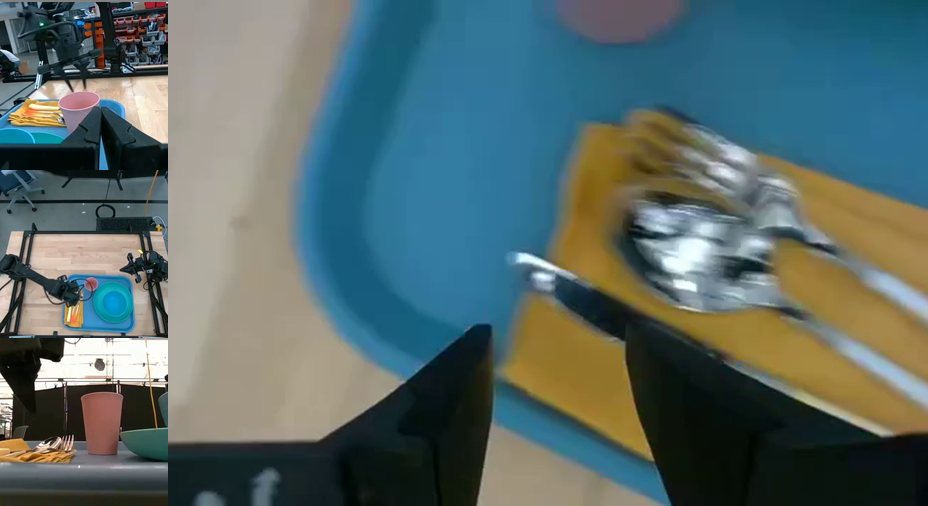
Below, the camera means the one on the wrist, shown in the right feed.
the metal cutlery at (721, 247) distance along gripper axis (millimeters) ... 56
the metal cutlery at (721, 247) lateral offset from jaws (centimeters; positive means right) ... +6.3
